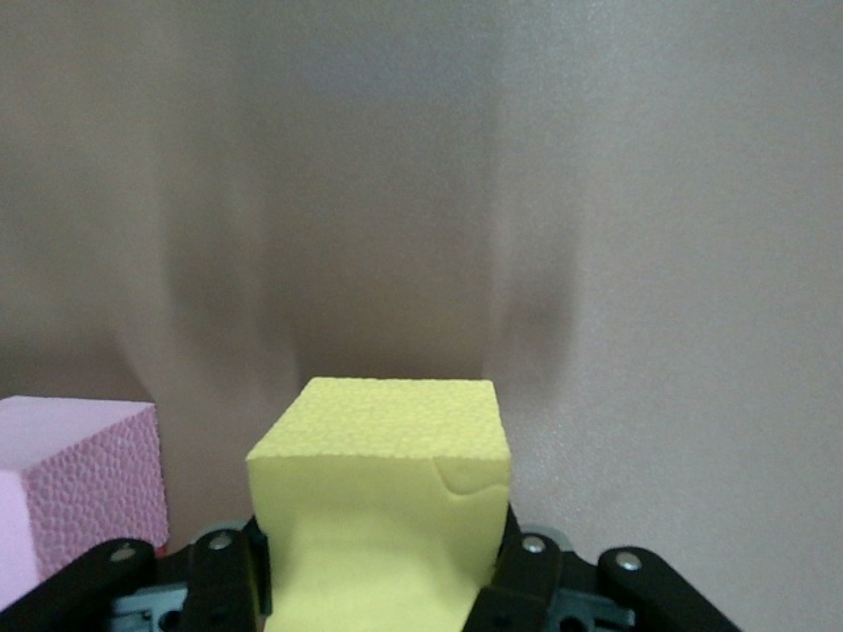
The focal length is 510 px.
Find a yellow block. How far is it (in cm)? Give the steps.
Position in the image: (378, 479)
Edges: (254, 504), (506, 504)
Apparent span = 506 - 254 = 252 px
Physical span ~ 5.7 cm
Distance = focal length * physical span / apparent span = 510 * 5.7 / 252 = 11.5 cm
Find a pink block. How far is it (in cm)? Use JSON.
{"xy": [81, 466], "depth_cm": 16.2}
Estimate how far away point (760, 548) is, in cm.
18.2
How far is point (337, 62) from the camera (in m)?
0.170
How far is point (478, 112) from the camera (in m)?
0.168
